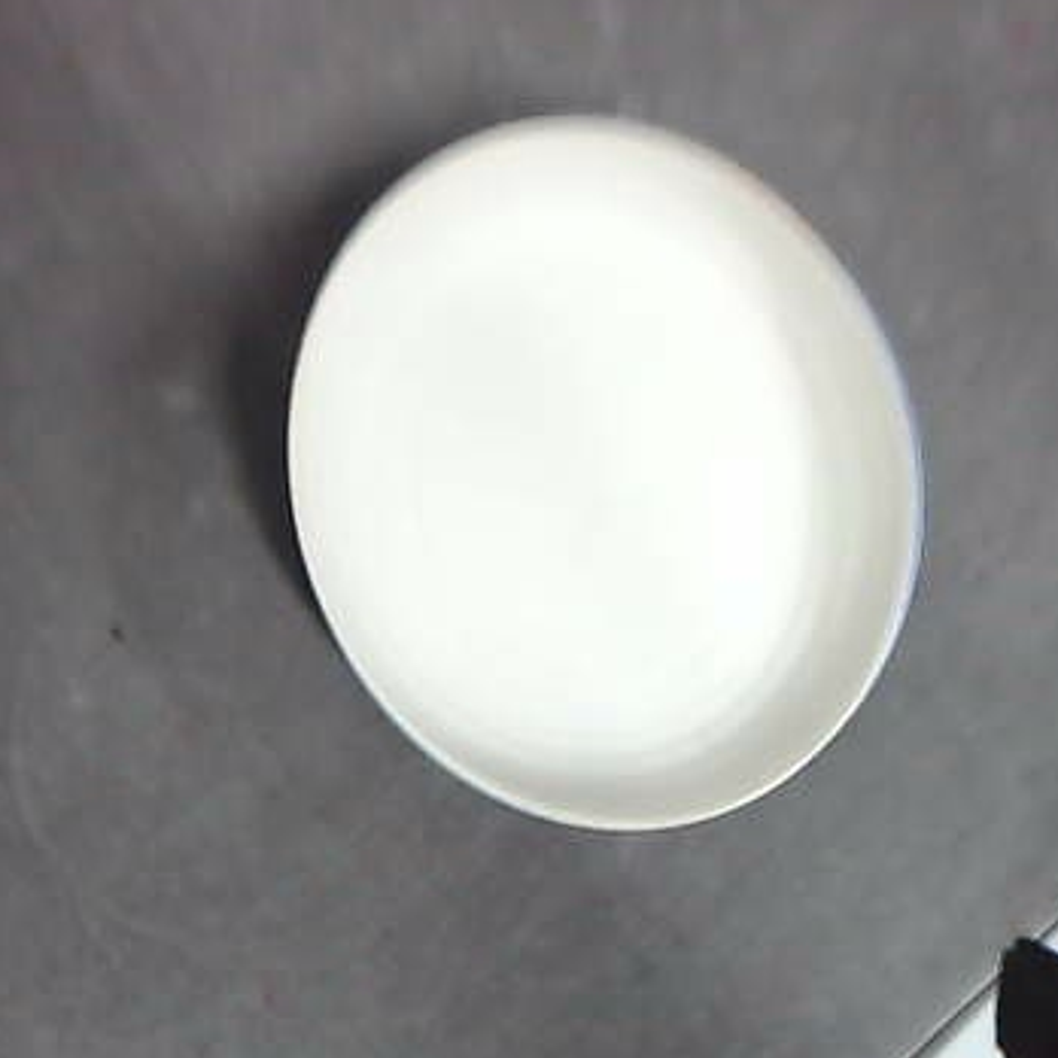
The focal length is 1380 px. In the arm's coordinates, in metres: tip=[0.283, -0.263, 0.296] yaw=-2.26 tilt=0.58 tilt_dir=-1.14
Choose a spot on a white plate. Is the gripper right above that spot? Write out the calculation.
White plate: at (600, 469)
Where the gripper would land: (230, 911)
Gap right in the picture ≈ 0.109 m
Gap up in the picture ≈ 0.132 m
Picture right, in the arm's axes = (cos(yaw), sin(yaw)) = (cos(-2.26), sin(-2.26)) = (-0.636, -0.772)
Picture up, in the arm's axes = (-sin(yaw), cos(yaw)) = (0.772, -0.636)
Move = gap right × picture right + gap up × picture up = 0.109 × (-0.636, -0.772) + 0.132 × (0.772, -0.636) = (0.033, -0.168) m
Goal = tip + move = (0.283, -0.263) + (0.033, -0.168) = (0.316, -0.431) m
Distance to move = √(0.033² + (-0.168)²) = 0.171 m
Lined up (within 0.02 m)? 0.171 ≥ 0.02, so no
